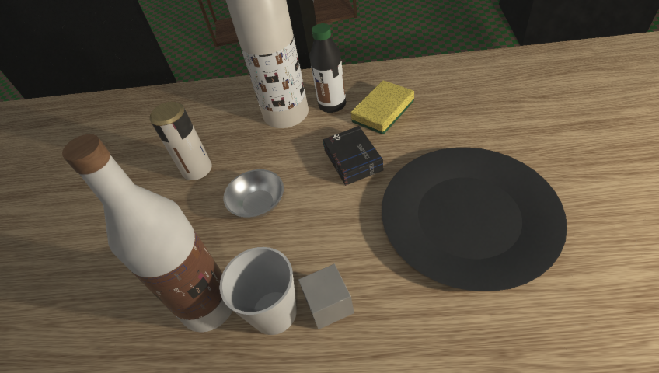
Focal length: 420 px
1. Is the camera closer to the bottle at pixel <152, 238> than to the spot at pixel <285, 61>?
yes
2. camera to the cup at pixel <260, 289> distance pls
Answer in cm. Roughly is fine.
about 56 centimeters
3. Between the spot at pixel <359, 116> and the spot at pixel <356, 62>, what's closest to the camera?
the spot at pixel <359, 116>
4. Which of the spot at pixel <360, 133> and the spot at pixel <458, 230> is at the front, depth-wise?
the spot at pixel <458, 230>
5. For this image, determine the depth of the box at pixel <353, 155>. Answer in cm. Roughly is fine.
about 68 centimeters
